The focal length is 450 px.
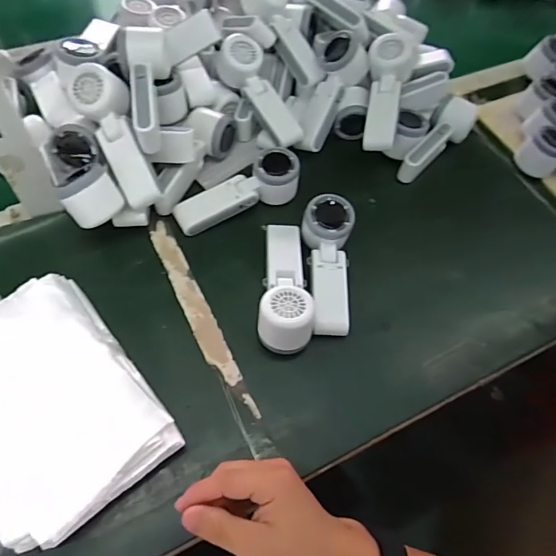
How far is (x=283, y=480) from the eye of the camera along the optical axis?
13.18 inches

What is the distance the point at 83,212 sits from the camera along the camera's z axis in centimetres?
50.2

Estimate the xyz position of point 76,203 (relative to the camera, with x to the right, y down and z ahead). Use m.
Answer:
(-0.220, -0.081, 0.496)

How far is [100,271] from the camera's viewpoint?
0.54 metres

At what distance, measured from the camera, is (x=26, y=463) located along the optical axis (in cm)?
38.5

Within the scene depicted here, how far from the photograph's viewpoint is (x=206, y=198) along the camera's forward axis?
56.9cm

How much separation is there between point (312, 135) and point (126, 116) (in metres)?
0.25

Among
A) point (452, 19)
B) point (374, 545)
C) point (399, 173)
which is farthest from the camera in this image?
point (452, 19)

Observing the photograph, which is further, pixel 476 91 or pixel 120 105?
pixel 476 91

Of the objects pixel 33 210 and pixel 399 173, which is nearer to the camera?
pixel 33 210

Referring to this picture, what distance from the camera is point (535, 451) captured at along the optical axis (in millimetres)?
1145

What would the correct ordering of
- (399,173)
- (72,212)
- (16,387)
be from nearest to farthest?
(16,387), (72,212), (399,173)

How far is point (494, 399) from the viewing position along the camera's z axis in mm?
1257

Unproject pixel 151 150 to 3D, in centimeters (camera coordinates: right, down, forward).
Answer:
(-14.5, -14.6, 52.2)

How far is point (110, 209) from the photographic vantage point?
513mm

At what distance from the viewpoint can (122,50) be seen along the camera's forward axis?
1.736 feet

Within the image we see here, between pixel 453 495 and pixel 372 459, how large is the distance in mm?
220

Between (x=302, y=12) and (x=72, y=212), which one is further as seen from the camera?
(x=302, y=12)

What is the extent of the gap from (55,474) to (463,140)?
0.66 m

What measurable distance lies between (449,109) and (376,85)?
0.387 feet

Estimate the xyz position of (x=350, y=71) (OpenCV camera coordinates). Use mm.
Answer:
(101, -285, 628)

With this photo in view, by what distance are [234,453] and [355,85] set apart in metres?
0.51

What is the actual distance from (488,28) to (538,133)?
486mm
